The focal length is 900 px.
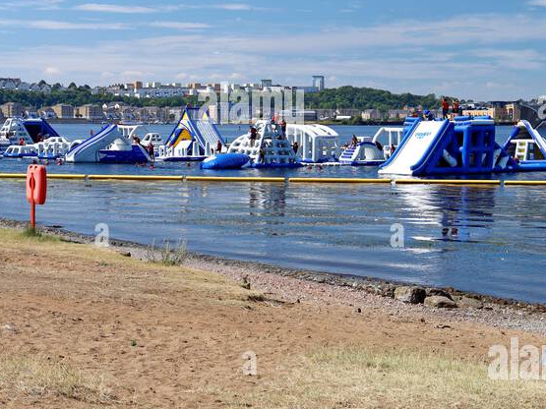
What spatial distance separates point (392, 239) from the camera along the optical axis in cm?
3157

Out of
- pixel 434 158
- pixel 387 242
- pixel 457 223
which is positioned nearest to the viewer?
pixel 387 242

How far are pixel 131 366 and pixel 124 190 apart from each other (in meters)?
42.7

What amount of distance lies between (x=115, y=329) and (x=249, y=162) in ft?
196

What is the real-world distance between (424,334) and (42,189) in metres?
14.9

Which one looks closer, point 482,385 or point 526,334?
point 482,385

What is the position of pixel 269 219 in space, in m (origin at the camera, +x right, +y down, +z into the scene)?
(-0.18, 0.63, 38.20)

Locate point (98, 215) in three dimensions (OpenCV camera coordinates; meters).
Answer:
(-7.57, 0.48, 38.91)

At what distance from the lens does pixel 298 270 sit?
2452 centimetres

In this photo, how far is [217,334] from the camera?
13.7 m

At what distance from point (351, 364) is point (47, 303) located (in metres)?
5.68

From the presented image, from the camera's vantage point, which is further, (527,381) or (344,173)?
(344,173)

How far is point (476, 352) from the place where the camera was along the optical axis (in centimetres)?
1396

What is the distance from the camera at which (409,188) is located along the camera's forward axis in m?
56.2

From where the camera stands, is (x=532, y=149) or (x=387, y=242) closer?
(x=387, y=242)

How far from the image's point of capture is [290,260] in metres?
26.9

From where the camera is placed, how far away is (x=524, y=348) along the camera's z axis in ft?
47.8

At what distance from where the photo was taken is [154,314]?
1511 cm

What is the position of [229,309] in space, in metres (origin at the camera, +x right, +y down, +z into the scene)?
(-0.79, 1.89, 16.41)

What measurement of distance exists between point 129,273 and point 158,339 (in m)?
6.96

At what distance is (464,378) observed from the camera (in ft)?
37.4

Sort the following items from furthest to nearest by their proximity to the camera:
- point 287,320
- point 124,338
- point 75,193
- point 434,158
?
1. point 434,158
2. point 75,193
3. point 287,320
4. point 124,338

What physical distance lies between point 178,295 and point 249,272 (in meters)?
6.06
